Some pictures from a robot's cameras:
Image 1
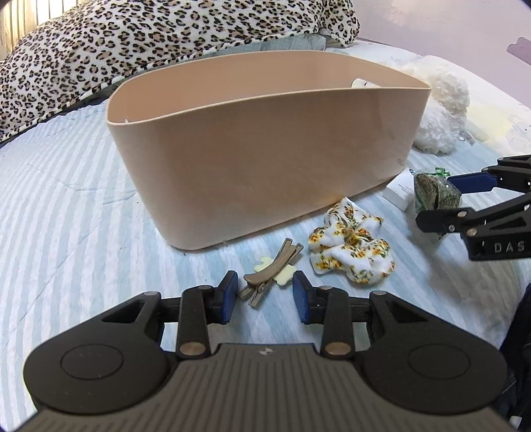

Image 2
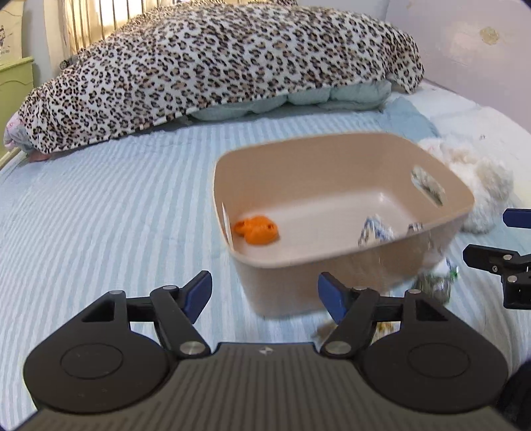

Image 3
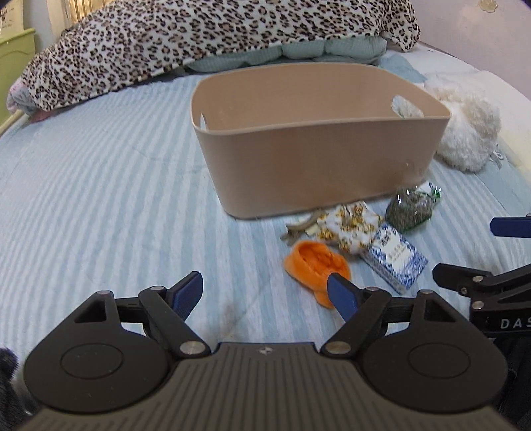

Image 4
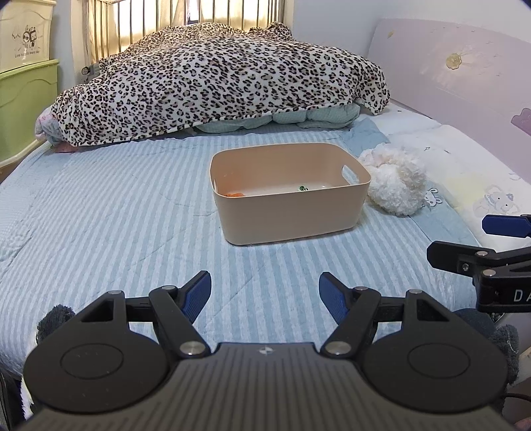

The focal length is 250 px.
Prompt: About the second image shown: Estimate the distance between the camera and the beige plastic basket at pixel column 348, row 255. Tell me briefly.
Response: 0.177 meters or so.

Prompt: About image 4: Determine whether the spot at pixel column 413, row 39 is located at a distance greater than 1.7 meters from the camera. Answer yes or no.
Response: no

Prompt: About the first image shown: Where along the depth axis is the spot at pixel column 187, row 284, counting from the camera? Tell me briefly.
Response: Roughly 0.164 meters from the viewpoint.

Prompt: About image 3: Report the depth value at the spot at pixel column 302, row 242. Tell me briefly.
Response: Depth: 0.211 meters.

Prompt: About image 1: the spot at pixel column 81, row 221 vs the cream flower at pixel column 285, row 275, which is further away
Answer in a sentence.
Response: The farther one is the spot at pixel column 81, row 221.

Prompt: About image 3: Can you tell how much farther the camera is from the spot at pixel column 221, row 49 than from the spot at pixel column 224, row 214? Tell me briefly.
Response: 0.312 meters.

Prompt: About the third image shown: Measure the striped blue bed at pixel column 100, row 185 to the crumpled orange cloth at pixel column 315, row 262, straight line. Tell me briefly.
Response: About 0.323 meters, straight-line.

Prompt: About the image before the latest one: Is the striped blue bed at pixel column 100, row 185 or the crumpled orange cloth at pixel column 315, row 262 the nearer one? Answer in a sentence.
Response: That's the crumpled orange cloth.

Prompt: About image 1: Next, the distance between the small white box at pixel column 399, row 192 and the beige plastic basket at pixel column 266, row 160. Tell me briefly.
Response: 0.158 meters

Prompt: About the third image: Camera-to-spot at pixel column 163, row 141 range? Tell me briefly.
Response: About 0.382 meters.

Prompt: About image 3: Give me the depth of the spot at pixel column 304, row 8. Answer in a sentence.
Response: That's 0.518 meters.

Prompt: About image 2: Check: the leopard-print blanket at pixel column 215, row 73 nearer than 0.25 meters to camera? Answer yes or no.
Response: no

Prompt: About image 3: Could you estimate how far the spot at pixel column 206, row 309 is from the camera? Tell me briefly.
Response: Somewhere near 0.202 meters.

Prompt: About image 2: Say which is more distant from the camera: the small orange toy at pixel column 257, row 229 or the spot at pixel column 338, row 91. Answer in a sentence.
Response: The spot at pixel column 338, row 91 is the more distant one.

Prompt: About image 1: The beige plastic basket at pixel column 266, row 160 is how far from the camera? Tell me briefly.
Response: Close to 0.146 meters.

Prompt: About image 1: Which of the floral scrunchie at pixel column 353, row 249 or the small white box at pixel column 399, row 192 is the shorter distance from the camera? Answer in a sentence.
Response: That's the floral scrunchie.

